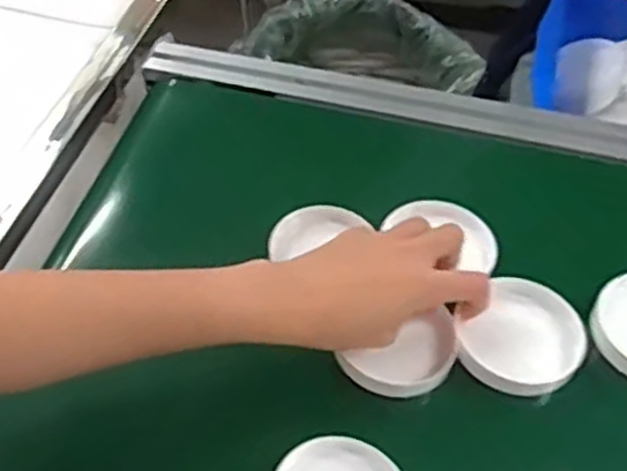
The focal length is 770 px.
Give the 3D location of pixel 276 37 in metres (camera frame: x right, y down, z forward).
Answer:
(-0.062, -0.313, 1.208)

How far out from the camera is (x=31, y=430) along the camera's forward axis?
19.76 inches

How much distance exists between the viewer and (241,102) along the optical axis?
699 mm

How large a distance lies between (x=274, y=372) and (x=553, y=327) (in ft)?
0.60

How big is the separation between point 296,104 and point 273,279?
27.8cm

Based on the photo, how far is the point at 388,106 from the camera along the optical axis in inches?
27.36

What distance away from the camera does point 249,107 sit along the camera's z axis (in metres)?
0.70

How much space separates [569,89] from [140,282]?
22.69 inches

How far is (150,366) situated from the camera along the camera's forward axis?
0.54 metres

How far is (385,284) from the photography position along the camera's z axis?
0.48m

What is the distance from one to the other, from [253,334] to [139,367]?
12.7 centimetres

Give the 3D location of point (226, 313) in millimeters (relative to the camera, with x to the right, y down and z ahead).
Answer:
(-51, 45, 441)

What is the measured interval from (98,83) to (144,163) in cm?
8.4

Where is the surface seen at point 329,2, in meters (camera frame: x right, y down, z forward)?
(0.021, -0.381, 1.261)

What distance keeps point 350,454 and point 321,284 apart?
0.11 m

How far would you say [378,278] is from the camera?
0.48 m

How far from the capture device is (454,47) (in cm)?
125.1

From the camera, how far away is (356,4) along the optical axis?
4.198 feet
